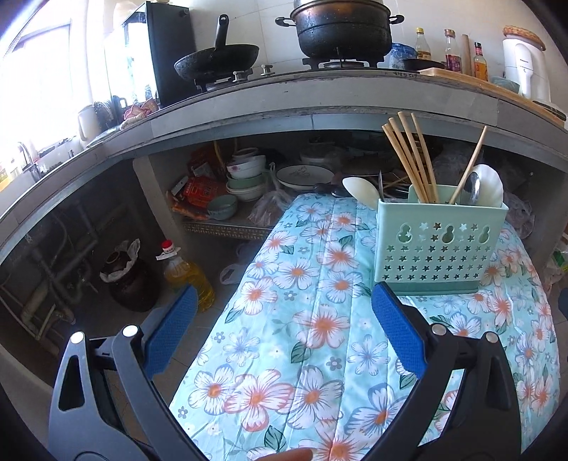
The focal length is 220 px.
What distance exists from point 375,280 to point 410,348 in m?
0.22

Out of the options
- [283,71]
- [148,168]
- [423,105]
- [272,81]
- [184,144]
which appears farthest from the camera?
[283,71]

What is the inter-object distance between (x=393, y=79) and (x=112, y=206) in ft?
4.74

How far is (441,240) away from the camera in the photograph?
8.41 inches

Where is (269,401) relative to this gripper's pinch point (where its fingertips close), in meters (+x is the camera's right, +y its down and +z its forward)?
(-0.016, 0.150, 0.042)

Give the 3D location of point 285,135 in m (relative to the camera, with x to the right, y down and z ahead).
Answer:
(-0.001, -0.413, 0.940)

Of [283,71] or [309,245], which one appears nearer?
[309,245]

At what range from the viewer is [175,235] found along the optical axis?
80.4cm

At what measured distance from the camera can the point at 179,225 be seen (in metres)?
0.78

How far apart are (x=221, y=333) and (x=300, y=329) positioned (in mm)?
108

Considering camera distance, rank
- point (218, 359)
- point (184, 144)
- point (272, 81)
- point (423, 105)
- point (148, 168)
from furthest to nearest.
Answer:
point (148, 168) > point (184, 144) > point (272, 81) > point (423, 105) > point (218, 359)

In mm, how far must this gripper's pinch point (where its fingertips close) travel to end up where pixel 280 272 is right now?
207

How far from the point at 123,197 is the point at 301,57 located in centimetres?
125.3

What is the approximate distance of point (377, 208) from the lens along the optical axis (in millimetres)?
261

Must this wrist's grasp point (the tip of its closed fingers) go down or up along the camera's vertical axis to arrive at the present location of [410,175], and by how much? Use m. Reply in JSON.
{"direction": "up", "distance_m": 0.098}

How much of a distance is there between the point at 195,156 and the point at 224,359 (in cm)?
82.5

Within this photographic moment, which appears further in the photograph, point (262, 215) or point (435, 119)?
point (262, 215)

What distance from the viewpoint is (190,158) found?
81.5 cm

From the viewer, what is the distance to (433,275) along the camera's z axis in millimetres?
240

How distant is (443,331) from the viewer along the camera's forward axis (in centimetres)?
6.1

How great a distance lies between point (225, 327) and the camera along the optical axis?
10.54 inches

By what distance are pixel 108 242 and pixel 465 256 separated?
1.50m

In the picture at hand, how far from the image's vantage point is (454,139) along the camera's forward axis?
0.47m

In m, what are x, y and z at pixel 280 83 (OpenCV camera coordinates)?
(-0.009, -0.256, 0.330)

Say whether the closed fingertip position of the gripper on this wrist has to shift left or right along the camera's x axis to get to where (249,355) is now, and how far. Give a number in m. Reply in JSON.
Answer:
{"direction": "left", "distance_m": 0.044}

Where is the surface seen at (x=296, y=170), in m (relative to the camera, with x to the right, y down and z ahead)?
(0.041, -0.204, 0.785)

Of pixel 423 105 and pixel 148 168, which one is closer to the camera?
pixel 423 105
